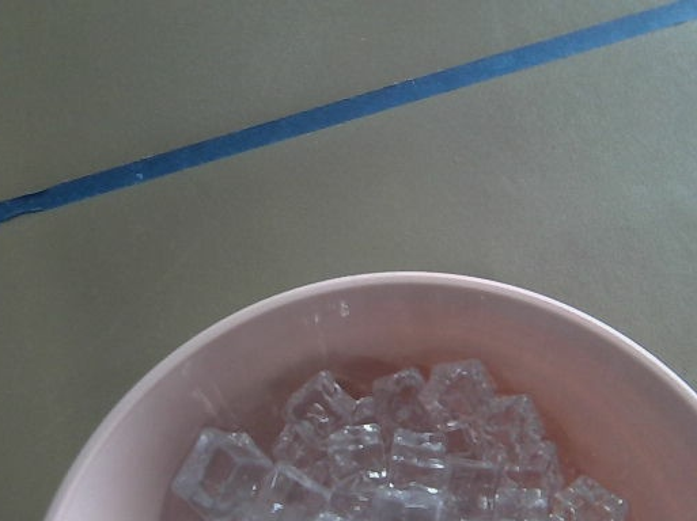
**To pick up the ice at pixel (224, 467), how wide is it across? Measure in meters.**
approximately 0.03 m

